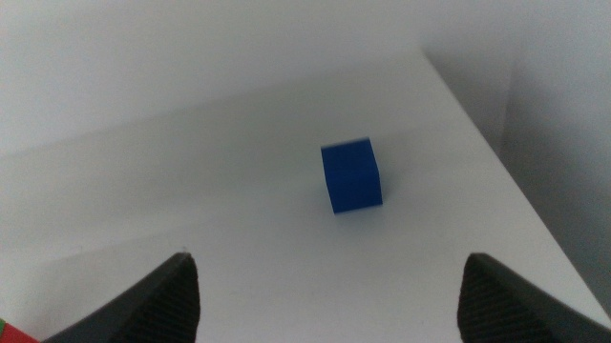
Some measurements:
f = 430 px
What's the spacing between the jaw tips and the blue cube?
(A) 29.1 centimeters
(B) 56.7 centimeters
A
